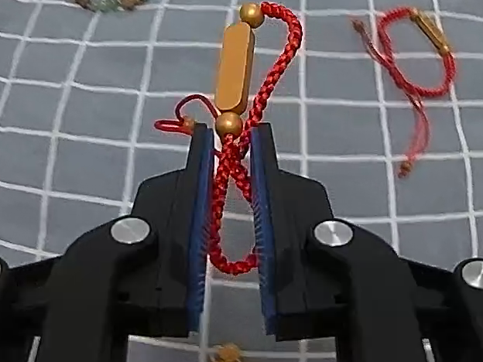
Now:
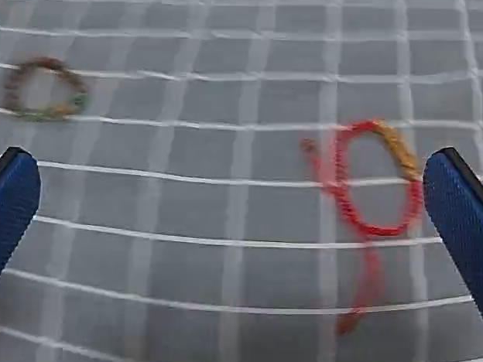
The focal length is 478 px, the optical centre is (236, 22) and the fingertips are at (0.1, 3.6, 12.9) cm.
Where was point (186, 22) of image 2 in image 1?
out of view
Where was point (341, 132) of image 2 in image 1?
[383, 18]
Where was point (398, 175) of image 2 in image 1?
[434, 51]
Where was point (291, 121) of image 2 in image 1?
[340, 8]
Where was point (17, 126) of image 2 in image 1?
[82, 15]
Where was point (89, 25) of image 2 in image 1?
out of view
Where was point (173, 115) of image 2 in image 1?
[235, 2]
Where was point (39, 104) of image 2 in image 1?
out of view
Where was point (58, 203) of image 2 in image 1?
[133, 75]
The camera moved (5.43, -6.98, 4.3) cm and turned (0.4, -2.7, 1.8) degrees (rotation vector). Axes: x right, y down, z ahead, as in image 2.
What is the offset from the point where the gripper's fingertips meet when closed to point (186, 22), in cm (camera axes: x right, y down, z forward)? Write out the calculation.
Match in image 1: out of view, so can't triangulate
Estimated depth ≈ 34.8 cm
Right of the camera = (x - centre x) · depth / focal length = (186 - 236) · 34.8 / 478 = -3.6 cm
Down from the camera = (y - centre y) · depth / focal length = (22 - 22) · 34.8 / 478 = 0.0 cm
Offset = (right, down, depth) - fingertips = (-3.6, 0.0, 34.8) - (0.1, 3.6, 12.9) = (-3.7, -3.6, 21.9) cm
If I closed now, would that point be between the fingertips? no
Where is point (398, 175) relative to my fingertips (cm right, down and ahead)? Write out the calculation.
Match in image 1: (434, 51)
Lens distortion: too large to triangulate
Estimated depth ≈ 25.1 cm
Right of the camera ≈ 9.2 cm
Down from the camera ≈ 8.7 cm
Offset = (right, down, depth) - fingertips = (9.2, 8.7, 25.1) - (0.1, 3.6, 12.9) = (9.1, 5.1, 12.2) cm
If I closed now, would that point be between the fingertips? no
